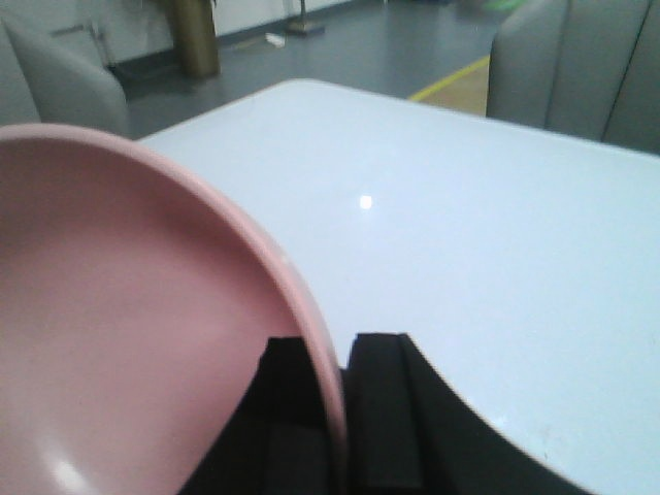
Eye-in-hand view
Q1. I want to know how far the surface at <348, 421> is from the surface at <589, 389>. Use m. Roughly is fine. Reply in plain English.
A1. The surface at <348, 421> and the surface at <589, 389> are 0.31 m apart.

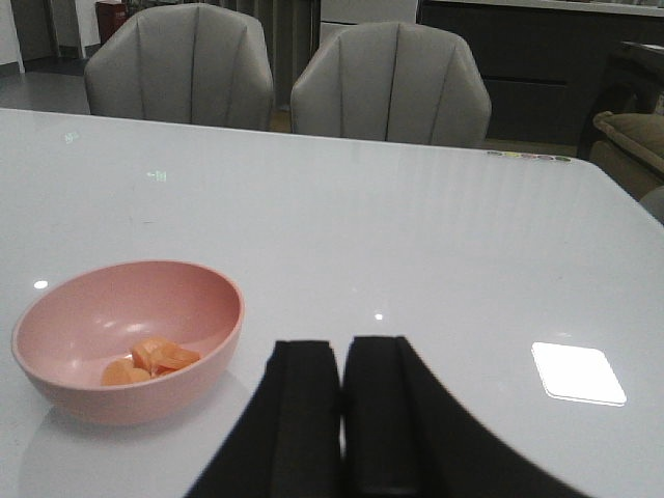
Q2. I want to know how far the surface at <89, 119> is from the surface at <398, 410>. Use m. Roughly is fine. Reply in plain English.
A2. The surface at <89, 119> and the surface at <398, 410> are 0.96 m apart.

